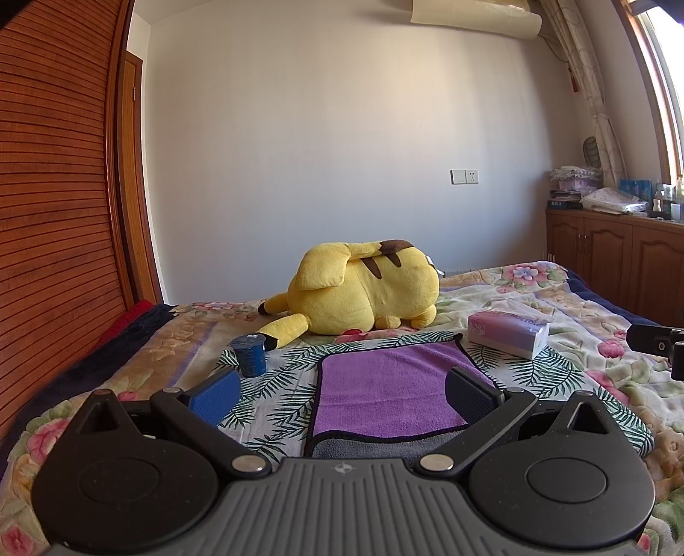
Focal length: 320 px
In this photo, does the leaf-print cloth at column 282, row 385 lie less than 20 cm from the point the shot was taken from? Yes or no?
no
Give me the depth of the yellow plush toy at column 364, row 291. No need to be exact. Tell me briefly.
Maybe 75 cm.
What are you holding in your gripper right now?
Nothing, it's empty.
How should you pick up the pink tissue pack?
Grip it gently by its sides so you don't crush it.
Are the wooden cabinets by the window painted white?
No, the cabinets by the window are brown wood.
